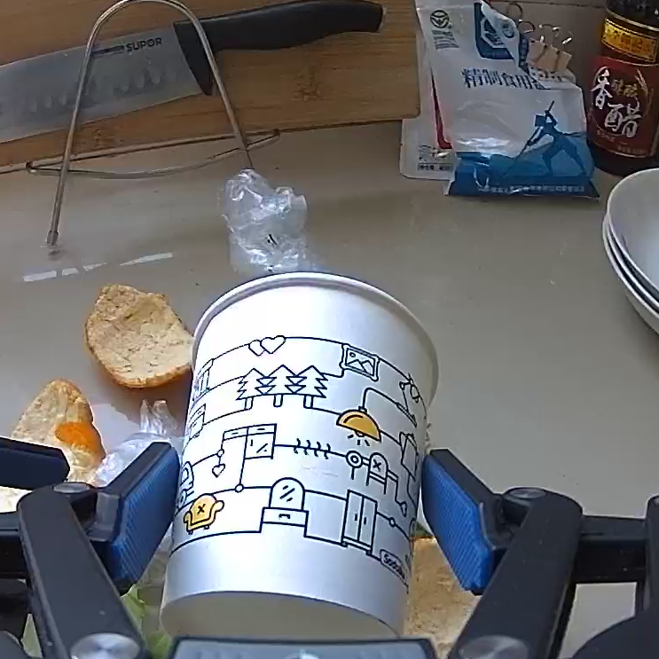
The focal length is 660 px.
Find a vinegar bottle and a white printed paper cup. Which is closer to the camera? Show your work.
Vinegar bottle: pixel (644, 36), depth ≈ 40.5 cm
White printed paper cup: pixel (302, 462), depth ≈ 12.0 cm
Depths: 12.0 < 40.5
Closer: white printed paper cup
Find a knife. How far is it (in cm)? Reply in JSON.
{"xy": [112, 90], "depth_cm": 37.9}
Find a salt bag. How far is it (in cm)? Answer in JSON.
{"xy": [511, 116], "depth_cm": 42.8}
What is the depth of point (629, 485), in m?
0.274
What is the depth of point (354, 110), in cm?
42.3
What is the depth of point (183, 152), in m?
0.500
